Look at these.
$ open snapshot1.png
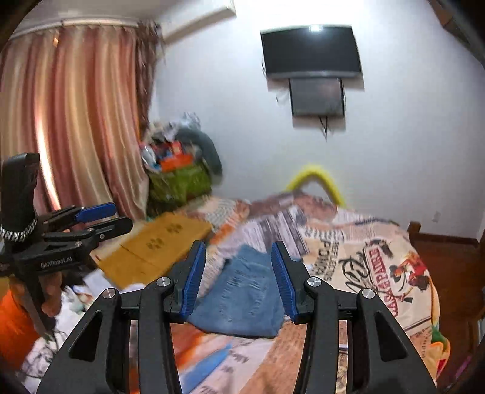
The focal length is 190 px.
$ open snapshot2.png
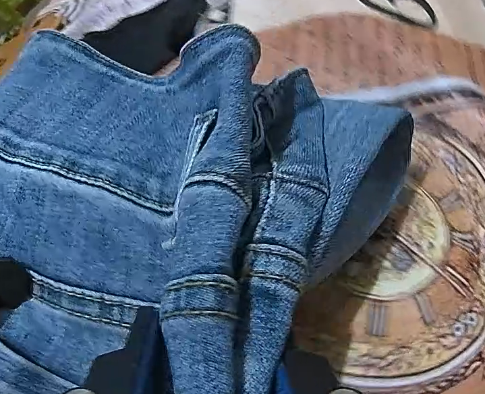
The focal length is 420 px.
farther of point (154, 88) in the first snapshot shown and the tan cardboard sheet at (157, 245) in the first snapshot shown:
point (154, 88) in the first snapshot shown
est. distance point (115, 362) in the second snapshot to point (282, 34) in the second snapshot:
0.22 metres
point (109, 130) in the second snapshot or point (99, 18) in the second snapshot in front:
point (109, 130) in the second snapshot
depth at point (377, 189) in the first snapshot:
1.20 metres
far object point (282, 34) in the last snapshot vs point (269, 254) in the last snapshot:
point (282, 34) in the last snapshot
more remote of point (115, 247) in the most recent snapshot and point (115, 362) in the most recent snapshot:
point (115, 247) in the most recent snapshot
